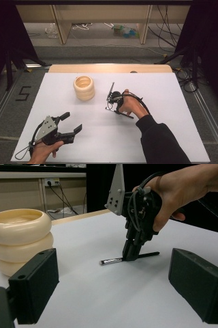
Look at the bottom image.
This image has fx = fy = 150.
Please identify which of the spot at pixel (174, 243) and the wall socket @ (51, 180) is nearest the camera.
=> The spot at pixel (174, 243).
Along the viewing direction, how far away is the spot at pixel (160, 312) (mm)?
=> 220 millimetres.
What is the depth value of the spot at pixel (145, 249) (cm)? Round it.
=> 38 centimetres.
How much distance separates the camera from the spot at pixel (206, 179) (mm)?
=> 235 millimetres.
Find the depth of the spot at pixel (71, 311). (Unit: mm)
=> 206 millimetres.
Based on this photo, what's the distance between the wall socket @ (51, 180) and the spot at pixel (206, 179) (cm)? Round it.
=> 164 centimetres.
